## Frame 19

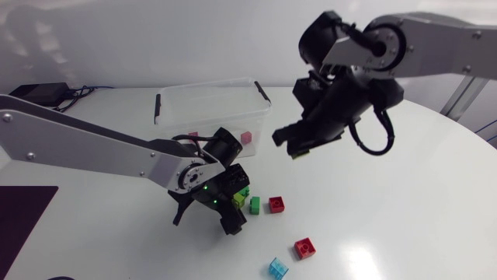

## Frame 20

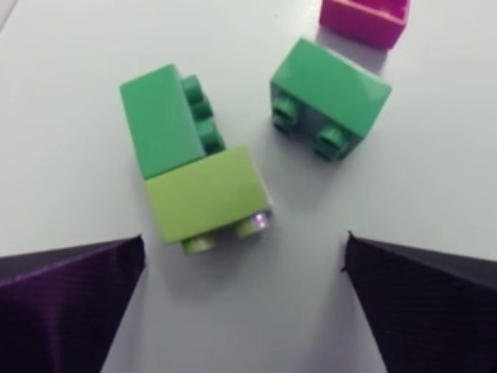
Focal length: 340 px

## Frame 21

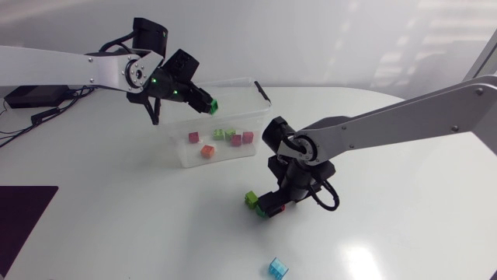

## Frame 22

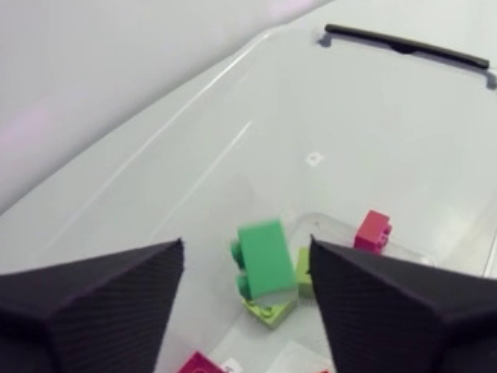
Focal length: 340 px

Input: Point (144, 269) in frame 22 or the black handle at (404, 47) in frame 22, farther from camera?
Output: the black handle at (404, 47) in frame 22
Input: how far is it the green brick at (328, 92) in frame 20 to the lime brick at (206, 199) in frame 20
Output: 1.8 inches
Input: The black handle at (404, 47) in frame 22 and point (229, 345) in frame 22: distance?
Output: 9.9 inches
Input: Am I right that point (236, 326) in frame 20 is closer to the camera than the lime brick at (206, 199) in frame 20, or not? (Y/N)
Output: N
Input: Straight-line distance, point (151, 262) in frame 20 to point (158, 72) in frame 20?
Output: 2.7 inches
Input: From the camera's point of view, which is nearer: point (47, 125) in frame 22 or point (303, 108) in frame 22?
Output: point (303, 108) in frame 22
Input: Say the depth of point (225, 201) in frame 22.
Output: 8.8 inches
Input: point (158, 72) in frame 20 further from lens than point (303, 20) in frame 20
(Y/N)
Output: N
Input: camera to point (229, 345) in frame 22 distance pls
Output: 10.4 inches
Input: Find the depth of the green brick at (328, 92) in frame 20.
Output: 3.6 inches
